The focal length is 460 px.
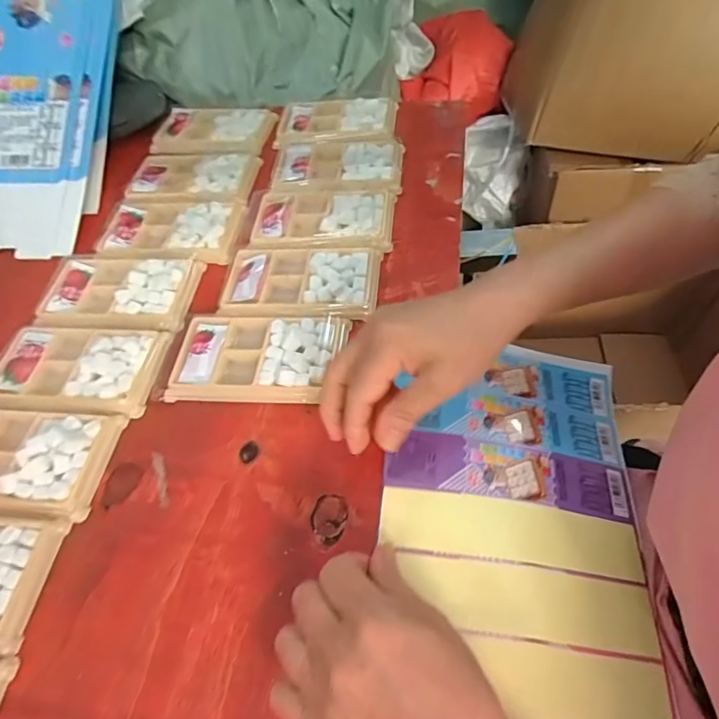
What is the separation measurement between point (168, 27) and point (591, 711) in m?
0.771

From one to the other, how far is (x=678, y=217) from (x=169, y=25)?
2.001 ft

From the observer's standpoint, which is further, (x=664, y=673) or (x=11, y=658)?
(x=11, y=658)

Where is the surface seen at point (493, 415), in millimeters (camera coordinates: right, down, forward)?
(97, 41, 324)

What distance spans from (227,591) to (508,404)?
227mm

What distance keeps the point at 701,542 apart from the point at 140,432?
1.193 ft

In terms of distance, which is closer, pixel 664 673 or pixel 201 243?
pixel 664 673

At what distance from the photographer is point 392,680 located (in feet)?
0.637

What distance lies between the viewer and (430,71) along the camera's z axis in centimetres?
94.4

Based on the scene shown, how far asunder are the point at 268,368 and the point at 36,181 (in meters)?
0.347

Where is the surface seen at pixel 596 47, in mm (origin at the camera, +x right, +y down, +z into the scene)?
(364, -476, 713)

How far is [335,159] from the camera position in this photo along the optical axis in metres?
0.493

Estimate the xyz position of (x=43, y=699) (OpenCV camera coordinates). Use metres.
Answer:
(-0.179, 0.194, 0.260)

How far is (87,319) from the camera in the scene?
1.354 ft

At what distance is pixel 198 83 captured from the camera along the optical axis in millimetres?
616

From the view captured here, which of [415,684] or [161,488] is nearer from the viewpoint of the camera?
[415,684]

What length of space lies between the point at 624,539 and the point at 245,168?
0.488m

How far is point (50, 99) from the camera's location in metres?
0.512

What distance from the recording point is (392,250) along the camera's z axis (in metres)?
0.427

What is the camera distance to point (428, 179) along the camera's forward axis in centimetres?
47.6

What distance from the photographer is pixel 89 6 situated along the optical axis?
1.739 feet

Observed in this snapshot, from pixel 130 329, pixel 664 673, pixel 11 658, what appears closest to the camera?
pixel 664 673

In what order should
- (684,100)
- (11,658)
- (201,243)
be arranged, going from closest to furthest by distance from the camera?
1. (11,658)
2. (201,243)
3. (684,100)
